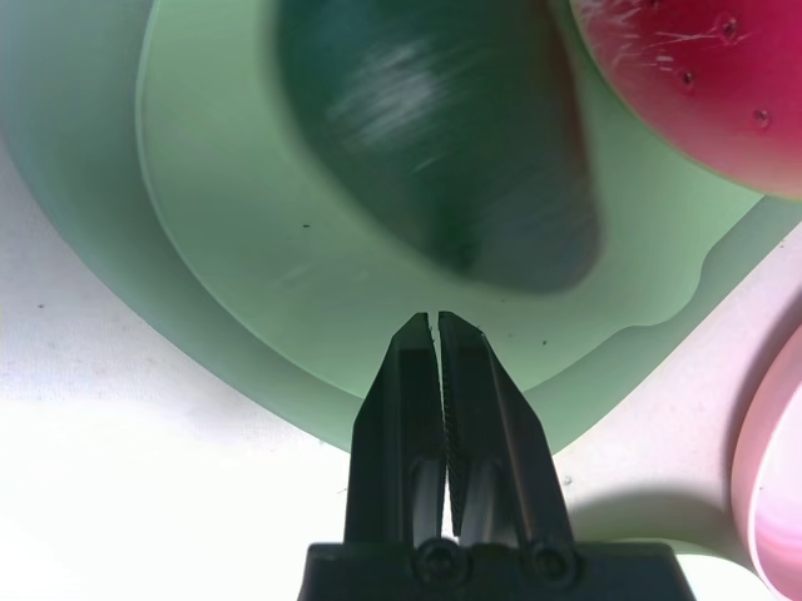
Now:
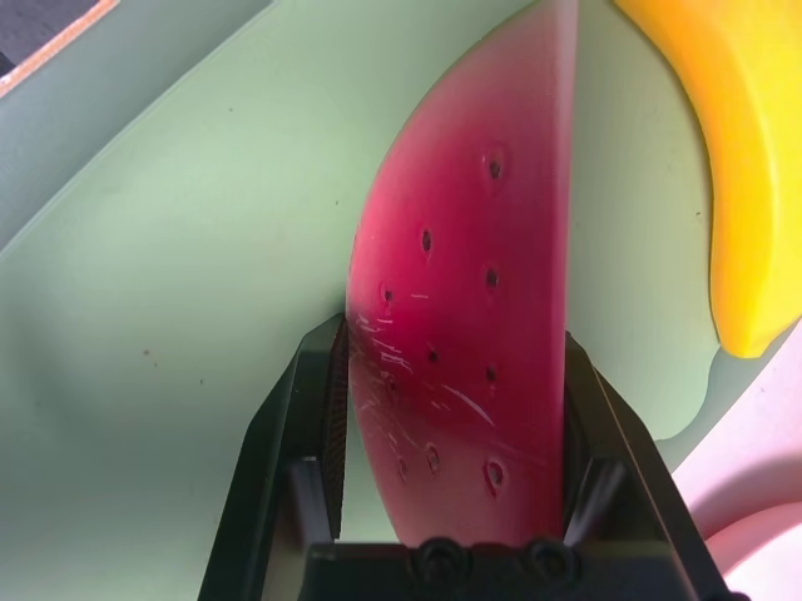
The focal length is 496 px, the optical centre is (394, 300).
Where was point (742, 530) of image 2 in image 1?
out of view
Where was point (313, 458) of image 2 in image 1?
on the gripper
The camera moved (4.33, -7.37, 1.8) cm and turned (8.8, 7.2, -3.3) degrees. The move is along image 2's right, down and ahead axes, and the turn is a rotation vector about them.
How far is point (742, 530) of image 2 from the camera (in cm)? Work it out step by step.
In image 1: out of view, so can't triangulate
Depth ~ 19.2 cm
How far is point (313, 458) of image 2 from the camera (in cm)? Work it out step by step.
In image 1: it moves with the camera, so can't triangulate
Depth ~ 8.0 cm
